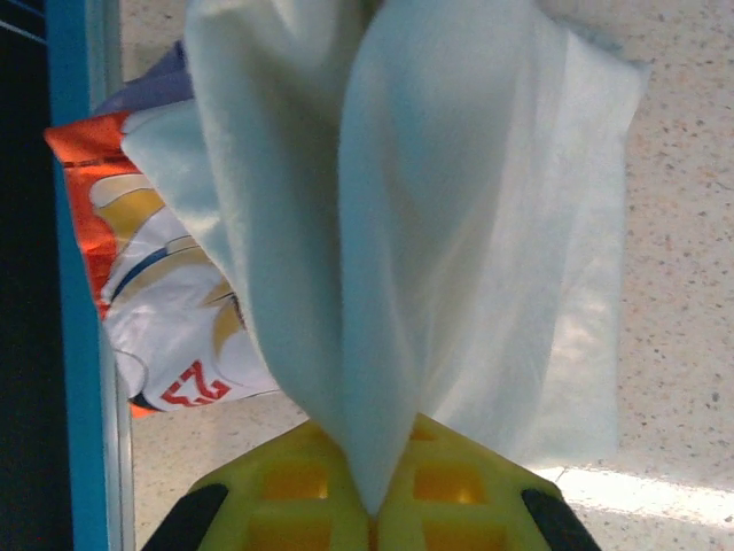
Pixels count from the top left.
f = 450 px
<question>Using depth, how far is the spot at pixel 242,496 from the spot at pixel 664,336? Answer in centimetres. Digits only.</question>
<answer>27.3</answer>
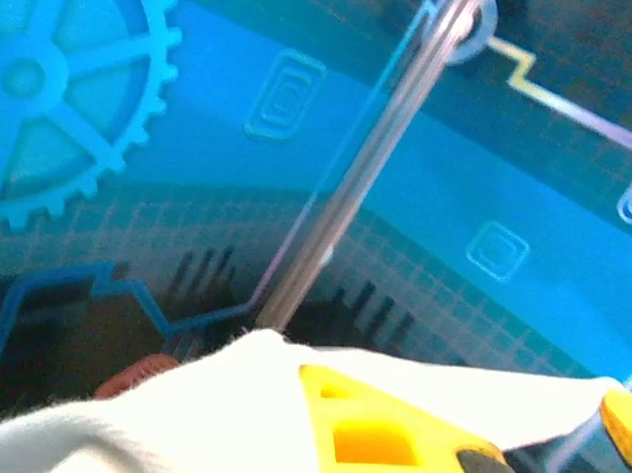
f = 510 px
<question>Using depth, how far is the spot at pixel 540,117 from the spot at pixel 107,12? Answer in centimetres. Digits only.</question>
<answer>61.9</answer>
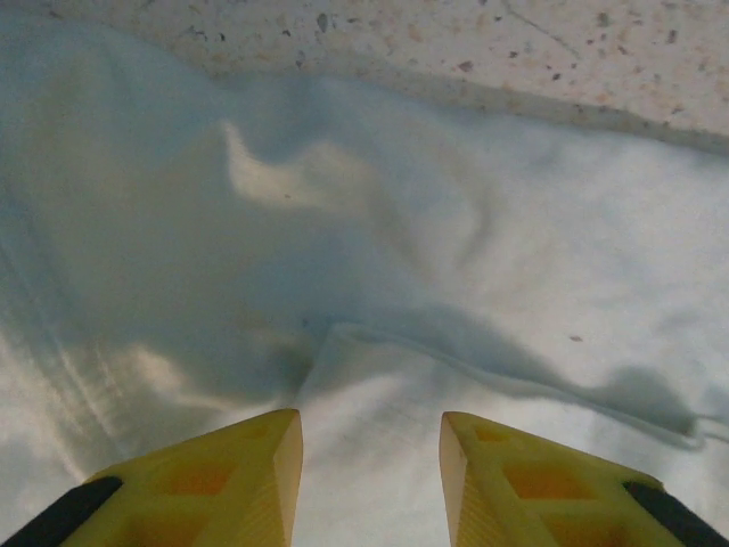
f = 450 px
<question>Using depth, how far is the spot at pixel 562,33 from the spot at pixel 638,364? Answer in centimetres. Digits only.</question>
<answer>10.2</answer>
